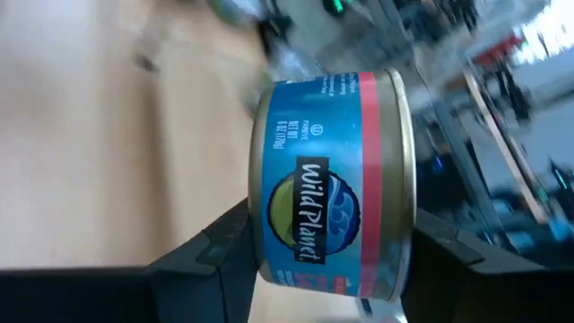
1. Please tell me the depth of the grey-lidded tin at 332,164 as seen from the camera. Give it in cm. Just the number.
7.6
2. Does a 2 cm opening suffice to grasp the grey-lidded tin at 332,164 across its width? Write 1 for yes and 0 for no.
0
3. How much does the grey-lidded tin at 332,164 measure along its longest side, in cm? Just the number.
6.7
